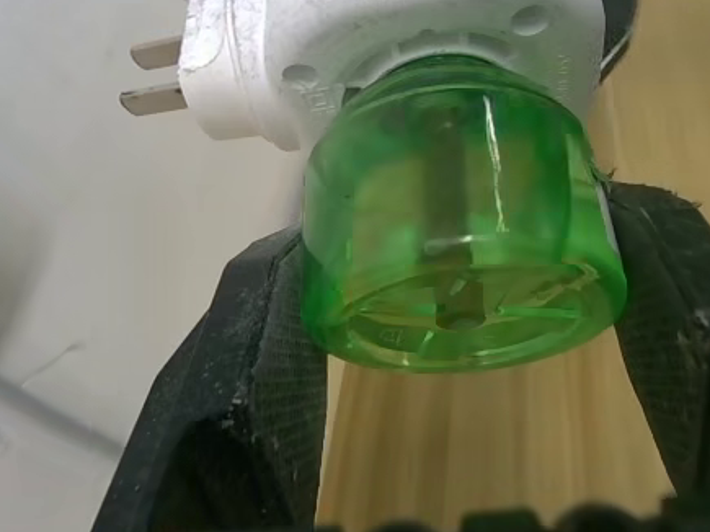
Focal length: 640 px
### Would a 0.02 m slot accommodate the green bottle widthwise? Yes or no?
no

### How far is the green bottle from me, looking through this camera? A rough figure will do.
roughly 0.07 m

